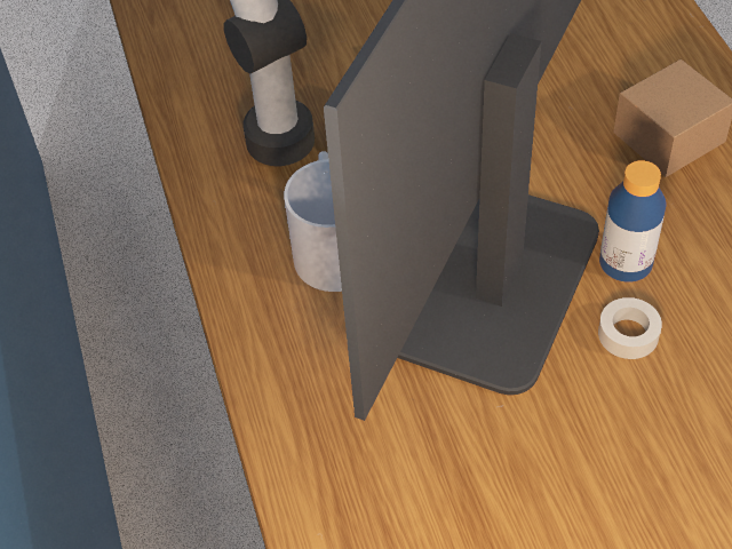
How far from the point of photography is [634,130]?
123.2 centimetres

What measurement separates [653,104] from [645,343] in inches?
10.20

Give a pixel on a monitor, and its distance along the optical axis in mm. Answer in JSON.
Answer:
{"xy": [422, 181], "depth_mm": 853}

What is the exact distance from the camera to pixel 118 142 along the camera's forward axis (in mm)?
2538

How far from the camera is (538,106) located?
1294 millimetres

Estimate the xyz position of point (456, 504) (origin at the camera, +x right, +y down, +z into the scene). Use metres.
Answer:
(0.074, 0.188, 1.019)

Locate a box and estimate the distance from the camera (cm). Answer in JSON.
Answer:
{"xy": [674, 117], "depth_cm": 119.7}

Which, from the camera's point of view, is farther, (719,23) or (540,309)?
(719,23)

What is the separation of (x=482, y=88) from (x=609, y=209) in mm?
232

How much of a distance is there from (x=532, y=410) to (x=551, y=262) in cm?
15.6

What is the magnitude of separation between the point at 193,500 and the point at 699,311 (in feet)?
3.695

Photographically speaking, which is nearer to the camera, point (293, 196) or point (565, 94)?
point (293, 196)

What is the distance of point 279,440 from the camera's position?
3.488ft

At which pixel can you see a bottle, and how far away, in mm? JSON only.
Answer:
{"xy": [633, 223], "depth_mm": 1085}

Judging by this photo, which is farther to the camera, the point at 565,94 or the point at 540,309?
the point at 565,94

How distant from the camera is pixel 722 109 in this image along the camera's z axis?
1.201 metres

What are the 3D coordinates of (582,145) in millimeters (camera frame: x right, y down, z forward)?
(218, -130, 1257)

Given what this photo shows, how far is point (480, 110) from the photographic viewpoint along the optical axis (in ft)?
3.101

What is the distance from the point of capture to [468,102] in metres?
0.903

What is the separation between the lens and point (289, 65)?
1.188 meters
